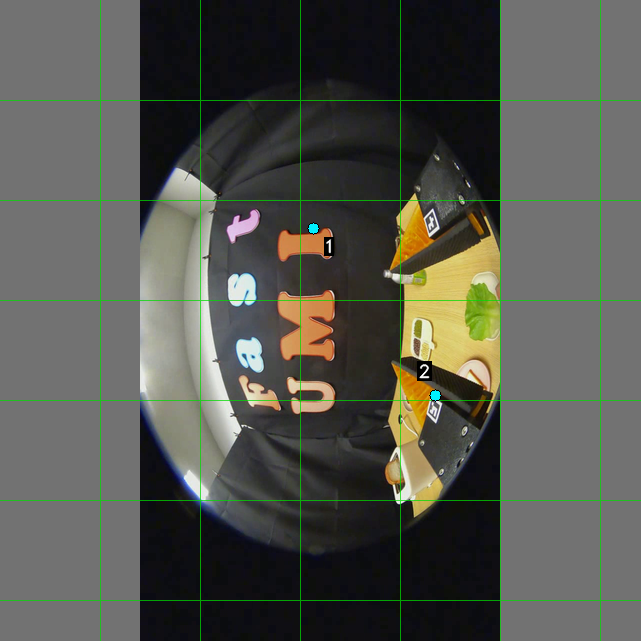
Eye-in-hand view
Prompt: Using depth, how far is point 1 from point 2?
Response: ~88cm

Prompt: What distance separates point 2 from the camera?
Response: ~6cm

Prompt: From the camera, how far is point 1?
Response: ~77cm

